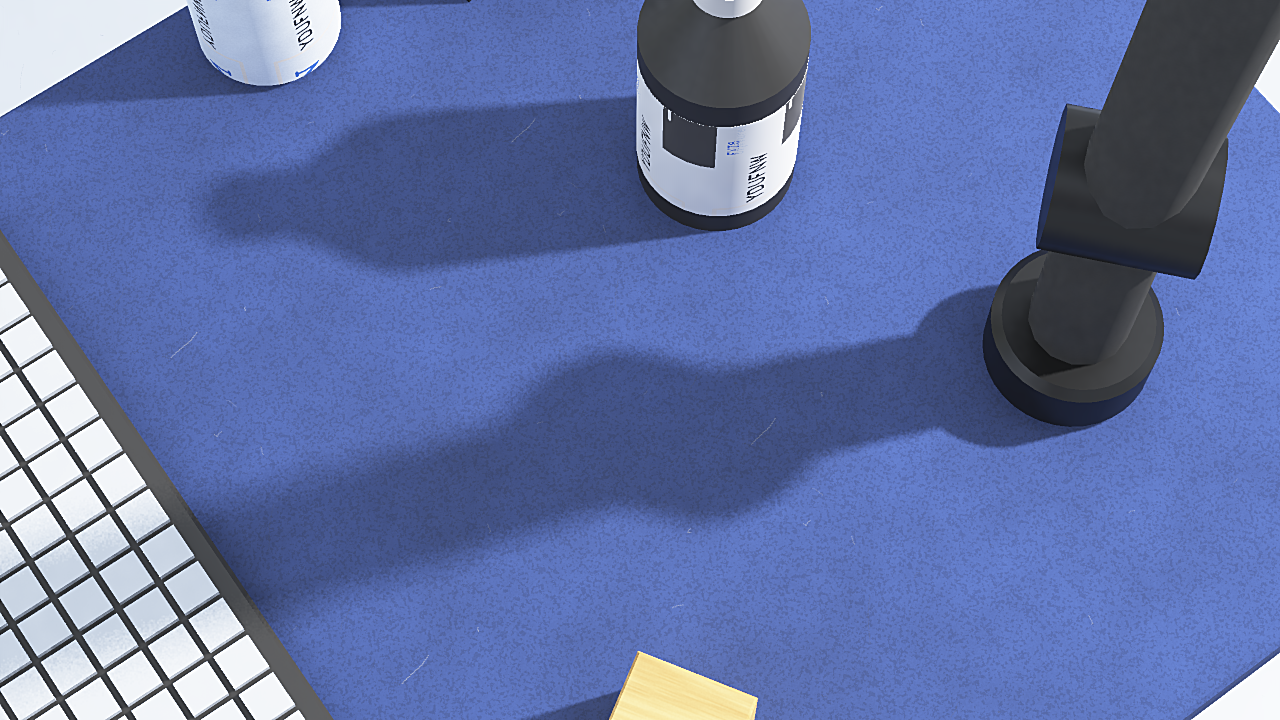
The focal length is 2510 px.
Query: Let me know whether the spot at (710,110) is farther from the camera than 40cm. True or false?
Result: True.
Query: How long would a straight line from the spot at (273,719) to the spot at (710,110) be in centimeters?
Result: Approximately 29.6cm.
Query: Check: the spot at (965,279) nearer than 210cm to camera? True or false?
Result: True.
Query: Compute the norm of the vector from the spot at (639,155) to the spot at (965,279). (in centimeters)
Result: Approximately 15.1cm.
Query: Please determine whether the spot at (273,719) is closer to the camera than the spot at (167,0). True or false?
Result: True.
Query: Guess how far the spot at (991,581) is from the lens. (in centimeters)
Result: Approximately 103.0cm.
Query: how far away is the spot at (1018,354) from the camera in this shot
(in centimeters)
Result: Approximately 103.1cm.
